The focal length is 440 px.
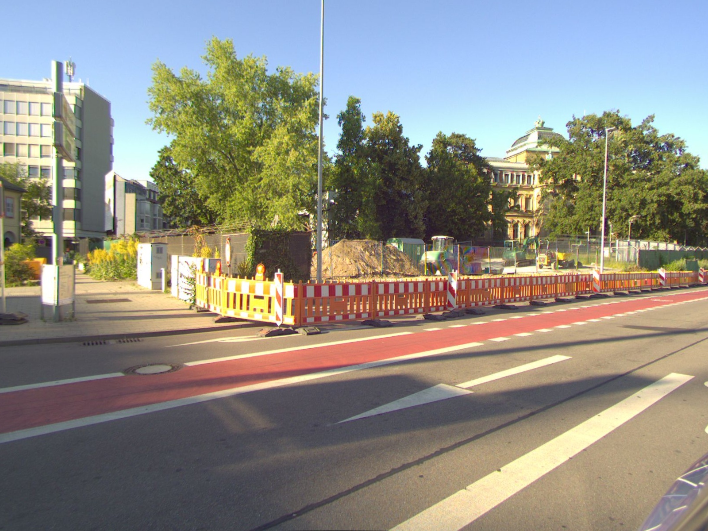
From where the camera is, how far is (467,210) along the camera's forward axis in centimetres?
5338

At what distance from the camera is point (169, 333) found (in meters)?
9.33

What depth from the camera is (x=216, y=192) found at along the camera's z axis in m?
42.2

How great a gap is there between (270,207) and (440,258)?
17.1 meters

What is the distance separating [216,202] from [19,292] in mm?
29175

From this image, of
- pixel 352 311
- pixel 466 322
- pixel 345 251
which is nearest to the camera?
pixel 466 322

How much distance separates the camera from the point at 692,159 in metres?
59.1

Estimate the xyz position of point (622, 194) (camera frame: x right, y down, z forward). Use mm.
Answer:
(38084, -9661, 63760)

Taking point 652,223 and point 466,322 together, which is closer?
point 466,322

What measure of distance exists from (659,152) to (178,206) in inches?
2587

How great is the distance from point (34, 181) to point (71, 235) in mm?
9866

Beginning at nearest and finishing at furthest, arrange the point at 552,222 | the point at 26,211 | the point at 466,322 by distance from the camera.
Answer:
the point at 466,322 → the point at 26,211 → the point at 552,222

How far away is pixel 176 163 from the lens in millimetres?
47213

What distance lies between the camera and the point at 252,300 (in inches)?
522

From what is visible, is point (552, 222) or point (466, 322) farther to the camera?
point (552, 222)

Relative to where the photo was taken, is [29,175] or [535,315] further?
[29,175]

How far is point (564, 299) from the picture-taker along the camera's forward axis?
59.8ft

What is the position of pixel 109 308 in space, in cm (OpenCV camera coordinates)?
(-672, 113, 1183)

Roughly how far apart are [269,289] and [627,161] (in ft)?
231

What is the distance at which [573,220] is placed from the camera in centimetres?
7198

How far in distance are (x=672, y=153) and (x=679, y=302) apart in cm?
5428

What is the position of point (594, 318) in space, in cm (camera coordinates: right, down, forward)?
(647, 139, 1212)

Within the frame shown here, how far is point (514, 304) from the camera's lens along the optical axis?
50.3 ft
